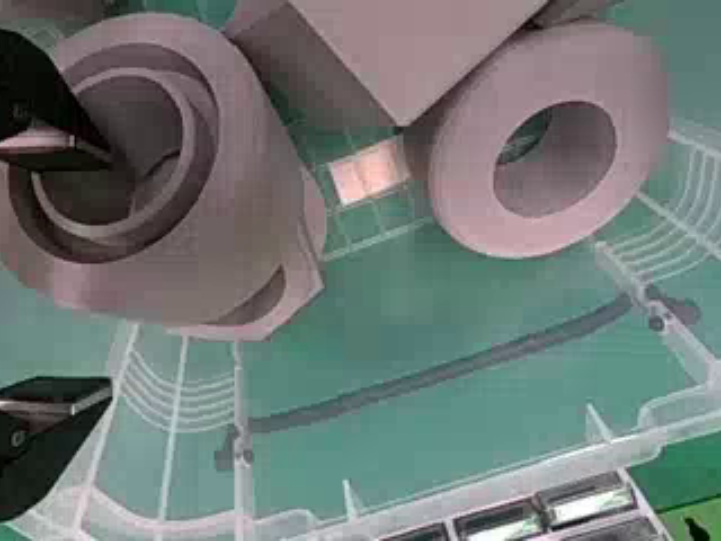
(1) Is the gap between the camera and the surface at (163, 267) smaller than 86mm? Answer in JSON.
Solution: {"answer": false}
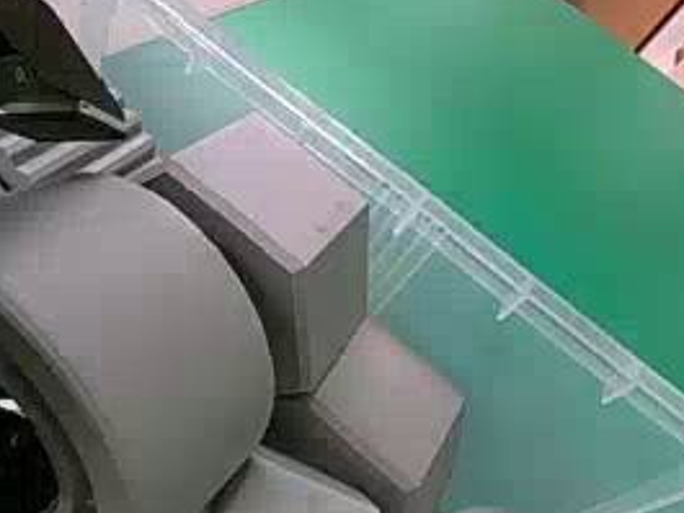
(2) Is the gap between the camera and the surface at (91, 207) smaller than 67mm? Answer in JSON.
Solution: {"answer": false}
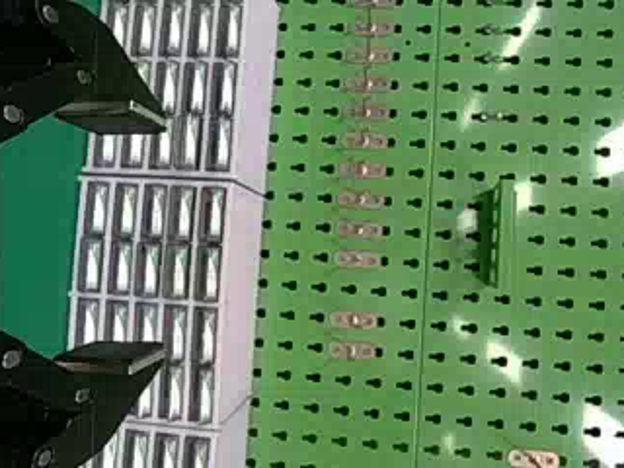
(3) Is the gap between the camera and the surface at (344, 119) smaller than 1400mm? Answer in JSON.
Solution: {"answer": true}
